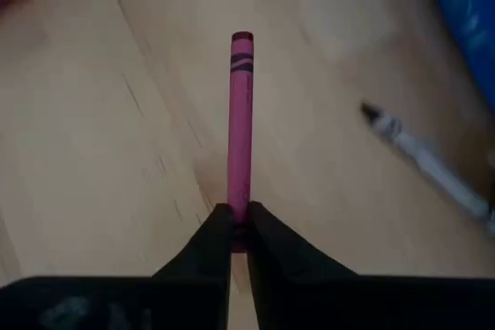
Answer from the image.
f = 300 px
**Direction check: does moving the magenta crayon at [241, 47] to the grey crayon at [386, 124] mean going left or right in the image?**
Right.

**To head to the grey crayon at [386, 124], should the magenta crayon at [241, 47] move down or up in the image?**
Down.

